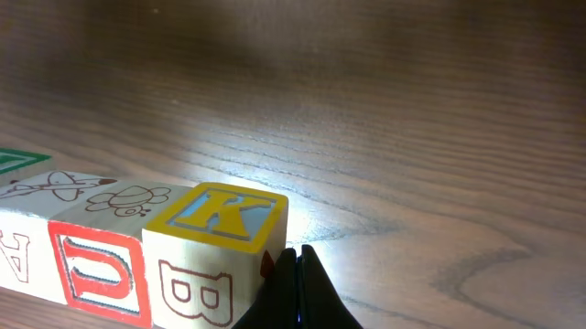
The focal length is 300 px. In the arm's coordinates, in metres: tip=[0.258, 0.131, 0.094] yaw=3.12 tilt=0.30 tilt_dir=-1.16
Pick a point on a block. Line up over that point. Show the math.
Block: pixel (221, 229)
Where the gripper would land: (311, 190)
Error right in the image ≈ -0.016 m
Error up in the image ≈ 0.019 m, ignoring height (the point only appears below the landing spot because of the viewpoint)
Image right, in the arm's axes = (cos(yaw), sin(yaw)) = (cos(3.12), sin(3.12)) = (-1.000, 0.022)
Image up, in the arm's axes = (-sin(yaw), cos(yaw)) = (-0.022, -1.000)
Move = error right * image right + error up * image up = -0.016 * (-1.000, 0.022) + 0.019 * (-0.022, -1.000) = (0.016, -0.019) m
Target = tip + move = (0.258, 0.131) + (0.016, -0.019) = (0.274, 0.112) m
Length of the move = sqrt(0.016^2 + (-0.019)^2) = 0.025 m
Lined up already (within 0.02 m)? 0.025 >= 0.02, so no
